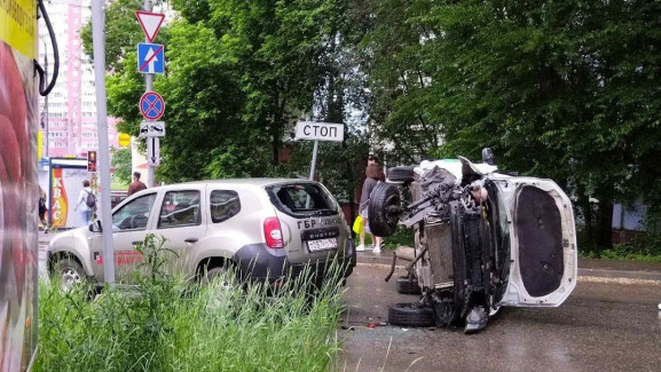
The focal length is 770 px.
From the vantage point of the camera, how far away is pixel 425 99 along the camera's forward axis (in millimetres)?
16660

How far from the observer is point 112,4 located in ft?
114

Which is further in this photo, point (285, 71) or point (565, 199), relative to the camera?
point (285, 71)

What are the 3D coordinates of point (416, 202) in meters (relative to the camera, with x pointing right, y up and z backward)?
(0.94, -0.18, -8.44)

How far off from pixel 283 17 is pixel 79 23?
14131mm

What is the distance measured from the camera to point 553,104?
45.9ft

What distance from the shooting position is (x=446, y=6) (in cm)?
1509

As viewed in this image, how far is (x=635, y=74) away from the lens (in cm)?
1362

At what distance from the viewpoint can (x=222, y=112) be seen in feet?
80.1

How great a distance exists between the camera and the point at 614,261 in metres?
13.8

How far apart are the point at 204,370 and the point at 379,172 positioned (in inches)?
462

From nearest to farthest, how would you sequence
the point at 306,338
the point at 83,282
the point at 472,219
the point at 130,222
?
the point at 306,338 < the point at 83,282 < the point at 472,219 < the point at 130,222

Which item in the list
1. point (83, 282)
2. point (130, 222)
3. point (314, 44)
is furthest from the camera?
point (314, 44)

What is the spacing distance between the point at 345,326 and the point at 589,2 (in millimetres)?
8725

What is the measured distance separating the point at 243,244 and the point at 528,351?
327 cm

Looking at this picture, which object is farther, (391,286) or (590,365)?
(391,286)

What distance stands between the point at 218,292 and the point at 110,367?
1.33 meters

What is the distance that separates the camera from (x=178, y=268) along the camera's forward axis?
7.20 metres

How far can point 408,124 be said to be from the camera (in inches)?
800

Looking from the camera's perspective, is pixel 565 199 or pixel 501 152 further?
pixel 501 152

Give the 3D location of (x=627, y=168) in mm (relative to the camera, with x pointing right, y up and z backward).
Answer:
(5507, 319, -14245)

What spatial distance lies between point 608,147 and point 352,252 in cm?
631

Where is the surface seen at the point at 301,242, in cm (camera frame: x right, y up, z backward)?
(-33, -64, -878)
